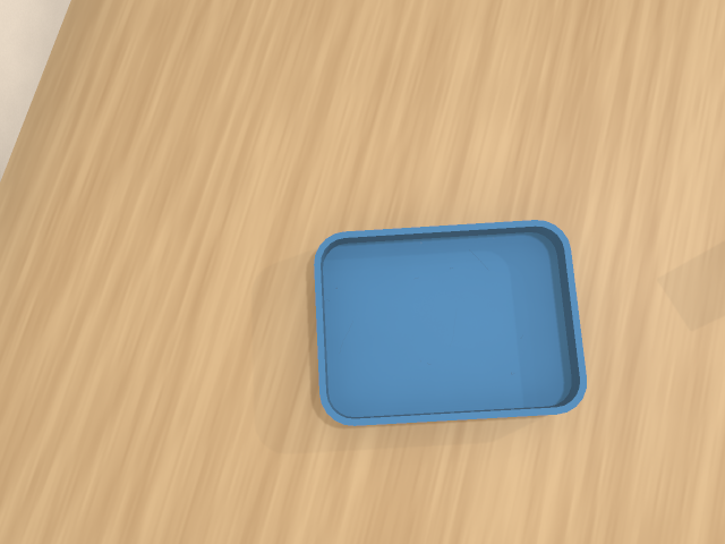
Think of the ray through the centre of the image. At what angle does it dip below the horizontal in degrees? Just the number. 80
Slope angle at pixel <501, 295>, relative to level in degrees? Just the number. 0
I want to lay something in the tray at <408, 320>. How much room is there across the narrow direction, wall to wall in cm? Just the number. 8.0
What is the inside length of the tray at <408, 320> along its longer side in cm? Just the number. 11.0
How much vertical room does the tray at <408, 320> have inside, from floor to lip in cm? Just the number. 1.1
